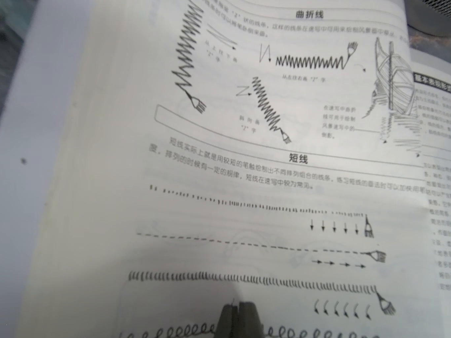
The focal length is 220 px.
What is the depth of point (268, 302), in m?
0.100
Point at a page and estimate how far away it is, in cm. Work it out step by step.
Pixel: (237, 185)
Edge pixels: (49, 198), (426, 198)
Size in pixels = 426 - 49 = 377 px
Physical size ~ 17.1 cm
Depth = focal length * physical size / size in pixels = 220 * 17.1 / 377 = 10.0 cm
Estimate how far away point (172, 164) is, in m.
0.099
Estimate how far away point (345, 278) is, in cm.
10.6
